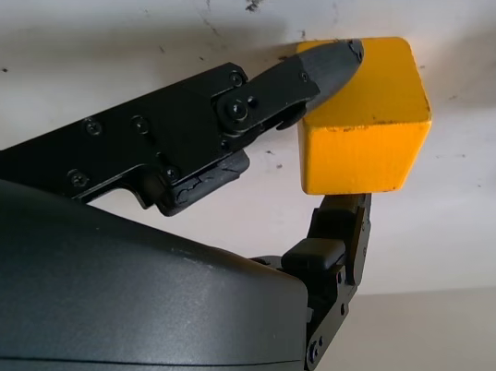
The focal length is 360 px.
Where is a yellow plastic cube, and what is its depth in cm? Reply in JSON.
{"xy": [367, 118], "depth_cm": 12.8}
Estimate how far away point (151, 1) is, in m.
0.133
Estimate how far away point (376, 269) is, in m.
0.507
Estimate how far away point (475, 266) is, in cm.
50.4
